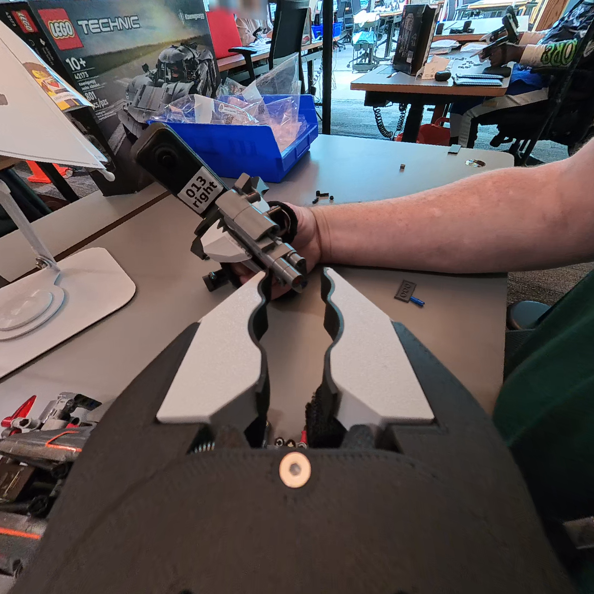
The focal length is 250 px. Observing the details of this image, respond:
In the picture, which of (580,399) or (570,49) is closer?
(580,399)

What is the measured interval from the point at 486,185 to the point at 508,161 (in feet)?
1.180

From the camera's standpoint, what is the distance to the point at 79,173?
263.0 cm

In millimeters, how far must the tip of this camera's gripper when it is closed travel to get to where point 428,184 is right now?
431

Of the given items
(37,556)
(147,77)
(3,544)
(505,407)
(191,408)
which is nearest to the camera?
(37,556)

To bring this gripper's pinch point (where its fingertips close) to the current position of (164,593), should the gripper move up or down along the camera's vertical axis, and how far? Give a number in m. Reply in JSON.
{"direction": "down", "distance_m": 0.058}

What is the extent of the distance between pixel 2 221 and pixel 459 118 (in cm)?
227.5

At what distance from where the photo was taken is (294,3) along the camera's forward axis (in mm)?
1706

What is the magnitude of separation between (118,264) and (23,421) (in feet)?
0.813

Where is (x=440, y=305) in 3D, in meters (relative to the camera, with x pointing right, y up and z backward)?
(0.160, -0.009, -0.277)

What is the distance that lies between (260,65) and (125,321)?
2831 millimetres

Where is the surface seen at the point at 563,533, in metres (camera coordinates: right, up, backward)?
(0.131, -0.116, -0.123)

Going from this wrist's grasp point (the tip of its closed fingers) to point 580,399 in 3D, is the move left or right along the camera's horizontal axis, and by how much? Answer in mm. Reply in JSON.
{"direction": "right", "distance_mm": 157}

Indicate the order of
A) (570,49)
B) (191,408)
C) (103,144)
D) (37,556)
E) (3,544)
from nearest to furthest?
(37,556) → (191,408) → (3,544) → (103,144) → (570,49)

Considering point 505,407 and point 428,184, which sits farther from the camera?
point 428,184

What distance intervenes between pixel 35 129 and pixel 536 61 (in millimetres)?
2078

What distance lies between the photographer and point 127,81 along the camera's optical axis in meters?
0.453

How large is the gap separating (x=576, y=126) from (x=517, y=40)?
0.573m

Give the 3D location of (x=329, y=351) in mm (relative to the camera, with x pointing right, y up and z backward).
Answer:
(11, -18, -81)

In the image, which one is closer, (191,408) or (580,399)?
(191,408)

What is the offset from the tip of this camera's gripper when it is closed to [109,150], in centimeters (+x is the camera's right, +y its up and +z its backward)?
(-34.4, 25.4, -30.6)

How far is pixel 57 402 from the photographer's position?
191 millimetres

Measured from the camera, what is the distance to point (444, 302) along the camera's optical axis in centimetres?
27.9

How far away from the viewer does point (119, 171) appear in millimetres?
485

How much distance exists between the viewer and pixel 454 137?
1604mm

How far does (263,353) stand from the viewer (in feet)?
0.264

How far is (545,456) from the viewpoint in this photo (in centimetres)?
14.4
